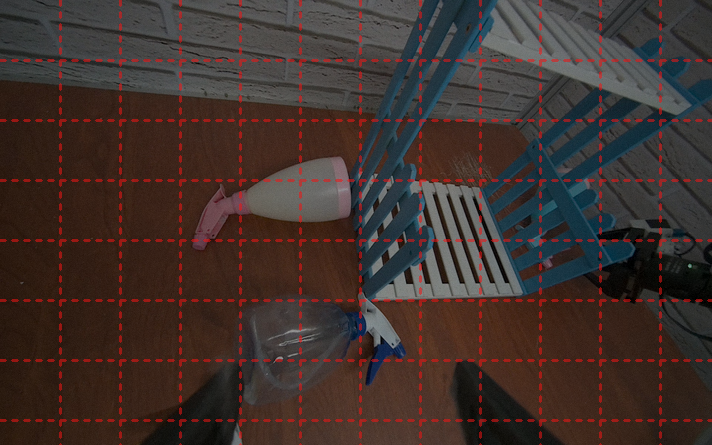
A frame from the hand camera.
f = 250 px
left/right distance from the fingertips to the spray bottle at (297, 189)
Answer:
Around 6.9 centimeters to the left.
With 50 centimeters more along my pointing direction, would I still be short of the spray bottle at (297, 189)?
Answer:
No.
